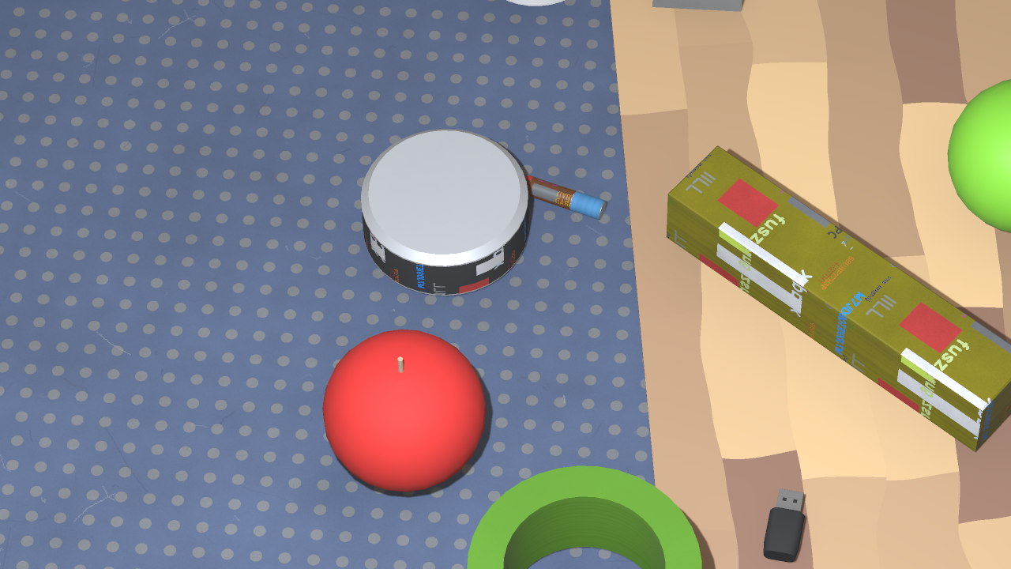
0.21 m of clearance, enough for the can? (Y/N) Y.
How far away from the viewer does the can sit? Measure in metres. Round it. About 1.8 m.
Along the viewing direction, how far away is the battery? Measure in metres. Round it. About 1.8 m.
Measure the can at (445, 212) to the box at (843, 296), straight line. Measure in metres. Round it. About 0.2 m.
